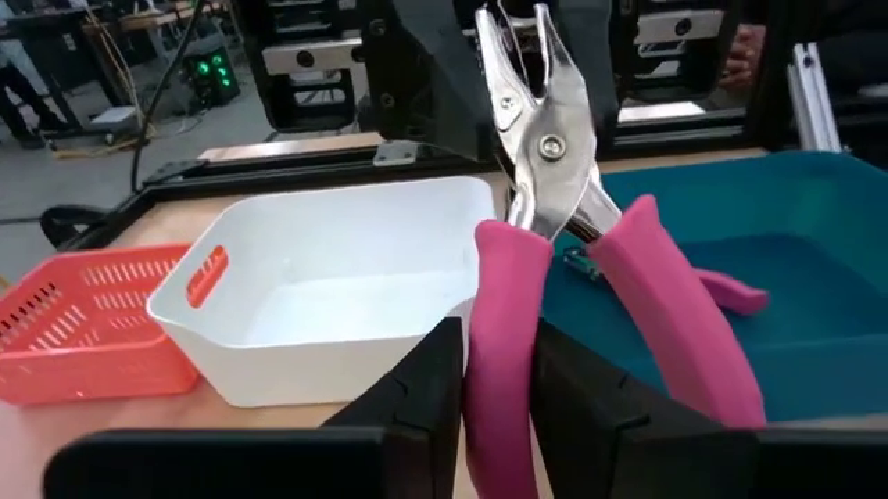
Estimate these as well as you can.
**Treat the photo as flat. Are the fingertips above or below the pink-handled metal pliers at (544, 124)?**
The fingertips appear below the pink-handled metal pliers at (544, 124) in the photo.

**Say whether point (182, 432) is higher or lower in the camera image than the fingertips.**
Point (182, 432) is lower in the camera image.

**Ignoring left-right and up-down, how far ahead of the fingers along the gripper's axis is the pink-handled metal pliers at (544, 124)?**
Close to 0.9 centimetres.

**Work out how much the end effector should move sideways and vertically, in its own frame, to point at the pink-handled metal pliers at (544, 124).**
Shift 1.2 centimetres right and 4.8 centimetres up.

